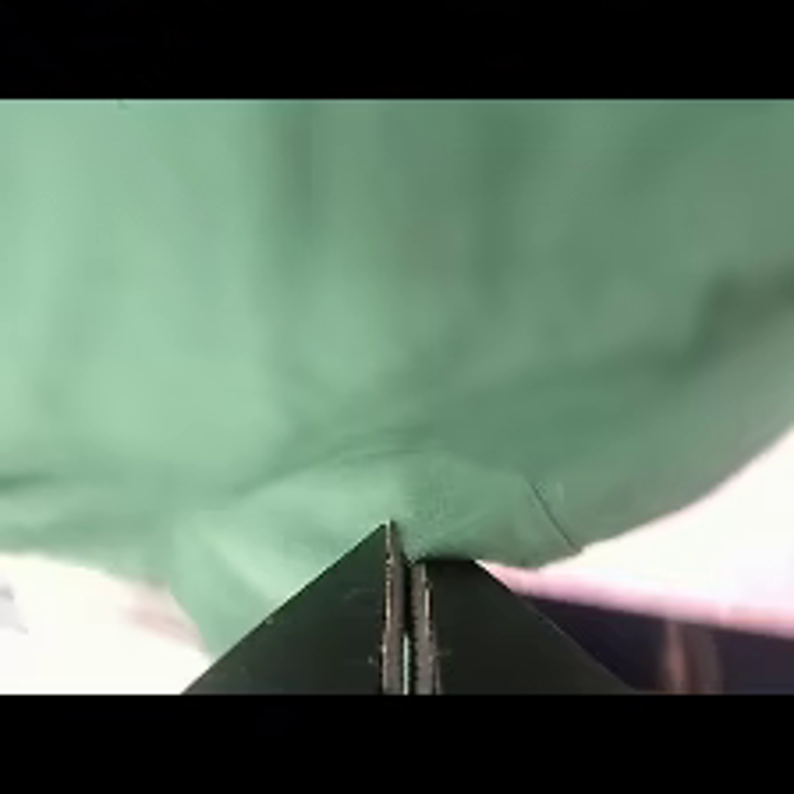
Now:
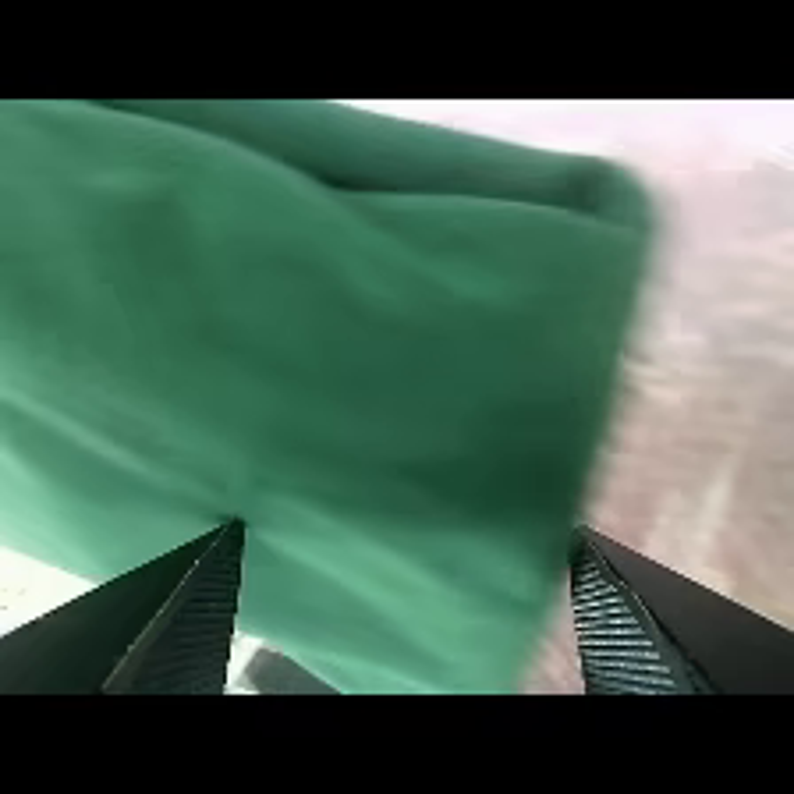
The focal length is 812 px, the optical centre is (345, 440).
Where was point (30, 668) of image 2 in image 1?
on the gripper
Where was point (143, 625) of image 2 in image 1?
on the gripper
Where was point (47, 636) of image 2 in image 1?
on the gripper
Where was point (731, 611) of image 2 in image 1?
on the gripper
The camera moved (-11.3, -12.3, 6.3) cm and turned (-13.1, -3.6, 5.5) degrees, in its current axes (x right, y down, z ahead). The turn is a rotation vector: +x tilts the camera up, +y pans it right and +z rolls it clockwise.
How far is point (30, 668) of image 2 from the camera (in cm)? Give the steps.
Match in image 1: it moves with the camera, so can't triangulate
Depth by eye ≈ 10.7 cm
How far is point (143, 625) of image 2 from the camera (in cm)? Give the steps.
Match in image 1: it moves with the camera, so can't triangulate
Depth by eye ≈ 12.6 cm
